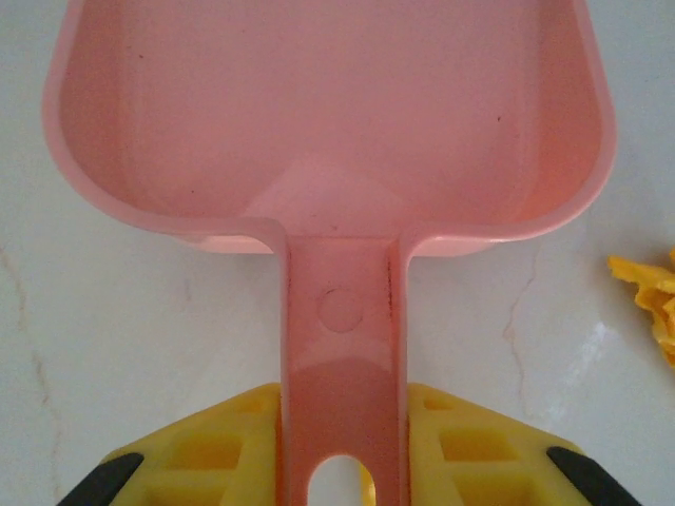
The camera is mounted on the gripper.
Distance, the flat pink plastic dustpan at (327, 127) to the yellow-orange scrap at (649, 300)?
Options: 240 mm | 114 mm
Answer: 114 mm
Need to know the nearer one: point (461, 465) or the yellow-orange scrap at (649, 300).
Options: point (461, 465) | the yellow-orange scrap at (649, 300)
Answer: point (461, 465)
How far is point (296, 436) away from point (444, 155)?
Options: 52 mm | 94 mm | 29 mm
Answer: 94 mm
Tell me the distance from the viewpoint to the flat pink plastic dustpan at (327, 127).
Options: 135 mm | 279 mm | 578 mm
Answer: 135 mm
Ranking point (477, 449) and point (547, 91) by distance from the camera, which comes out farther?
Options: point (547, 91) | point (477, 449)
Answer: point (547, 91)
